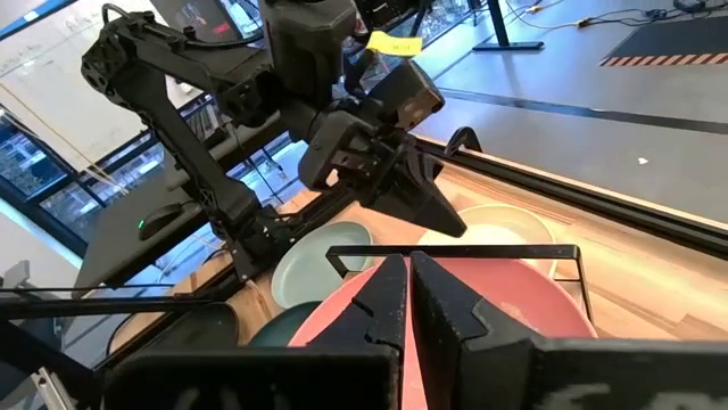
Query: What's the straight distance from the surface at (x=701, y=79) over to the surface at (x=173, y=341) (mm)?
Result: Estimated: 2595 millimetres.
Query: What's the straight distance from the surface at (x=505, y=236) over to the surface at (x=444, y=301) (mm)?
Result: Estimated: 453 millimetres.
Query: What's the straight distance from the surface at (x=655, y=290) over to the surface at (x=696, y=60) (mm)?
Result: Estimated: 2441 millimetres.
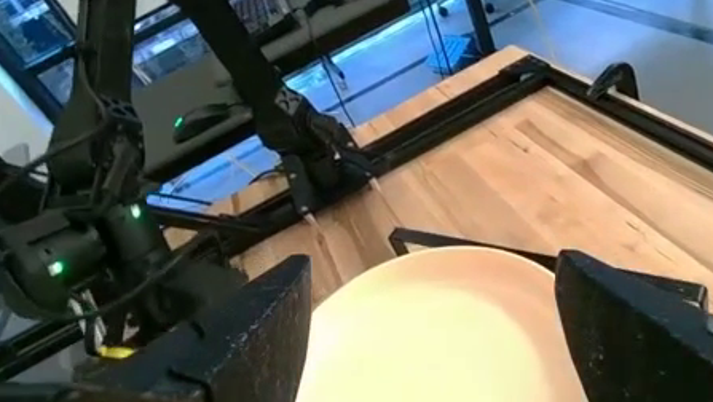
Query: What's the straight distance from the cream plate @ (x=442, y=361) over to the surface at (x=523, y=99) (mm)?
Result: Estimated: 584 millimetres.
Query: What's the straight distance from the surface at (x=10, y=265) over to the surface at (x=283, y=324) (mm)?
Result: Estimated: 419 millimetres.
Query: What's the straight distance from the surface at (x=51, y=106) over to the surface at (x=597, y=37) (mm)?
Result: Estimated: 3306 millimetres.
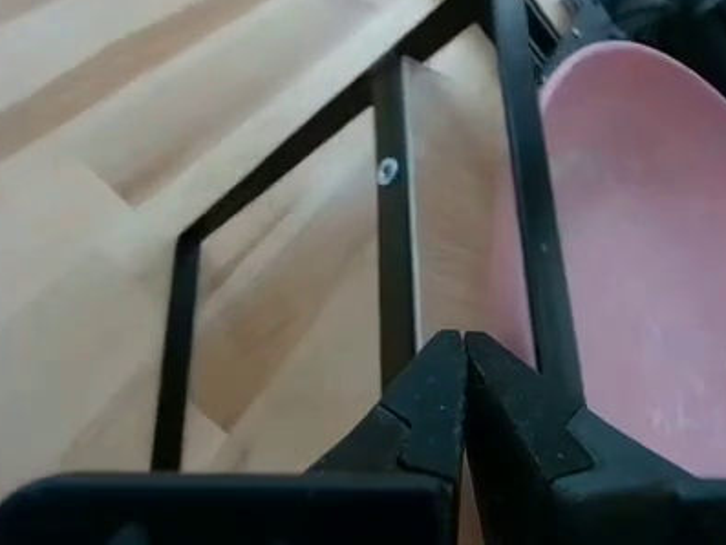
Query: What's the straight distance from the surface at (x=256, y=10) over to the pink plate @ (x=686, y=269) (mm)?
Result: Estimated: 251 millimetres.
Query: What's the straight distance from the surface at (x=11, y=337) over to the surface at (x=74, y=214) (mm)?
Result: Estimated: 51 millimetres.
Query: What's the straight distance from the surface at (x=57, y=112) over to the surface at (x=286, y=130) (mm)?
Result: Estimated: 105 millimetres.
